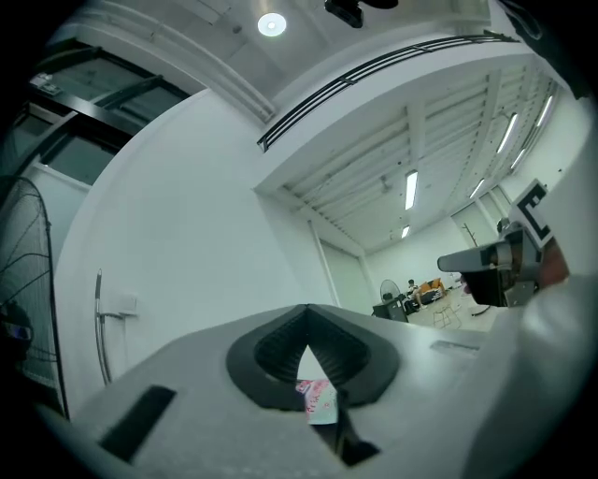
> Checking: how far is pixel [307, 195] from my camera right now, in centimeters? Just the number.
209.7
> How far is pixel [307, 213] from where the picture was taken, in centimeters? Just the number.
225.4
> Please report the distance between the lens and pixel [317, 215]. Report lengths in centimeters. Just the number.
251.1
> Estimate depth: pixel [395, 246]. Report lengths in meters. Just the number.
5.040
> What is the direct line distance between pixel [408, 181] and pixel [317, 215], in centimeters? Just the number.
159.1
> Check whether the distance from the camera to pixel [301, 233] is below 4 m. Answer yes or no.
yes
